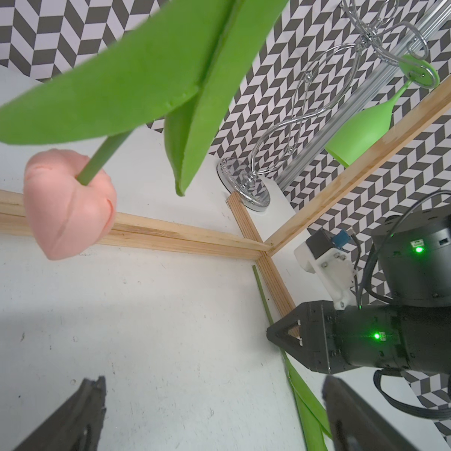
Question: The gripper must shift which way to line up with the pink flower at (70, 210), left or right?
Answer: left

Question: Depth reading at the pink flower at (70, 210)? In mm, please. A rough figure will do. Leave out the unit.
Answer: 103

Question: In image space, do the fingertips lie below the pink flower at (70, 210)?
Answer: yes

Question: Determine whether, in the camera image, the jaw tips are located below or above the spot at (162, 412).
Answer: above

